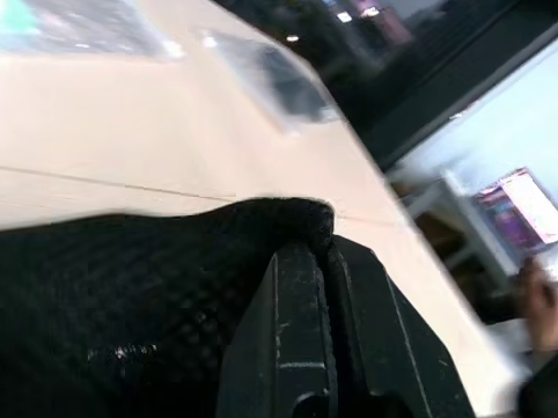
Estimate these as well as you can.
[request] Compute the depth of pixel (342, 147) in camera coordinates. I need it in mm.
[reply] 682
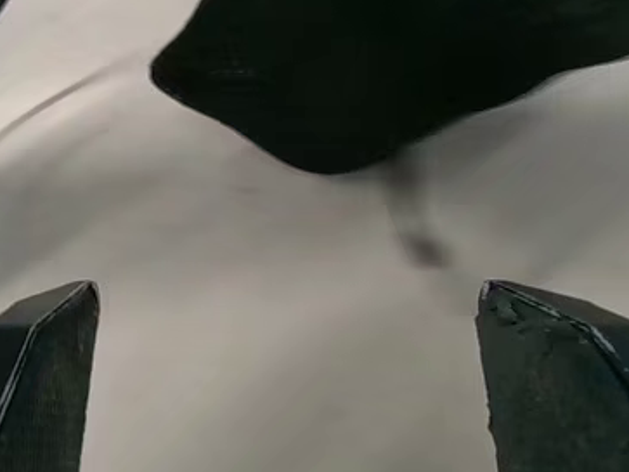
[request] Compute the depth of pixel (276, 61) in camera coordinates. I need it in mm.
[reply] 183
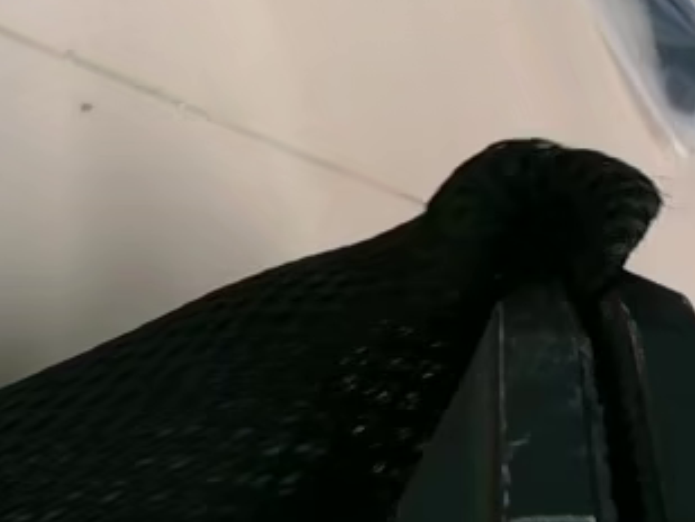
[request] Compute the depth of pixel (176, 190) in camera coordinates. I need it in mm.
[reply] 230
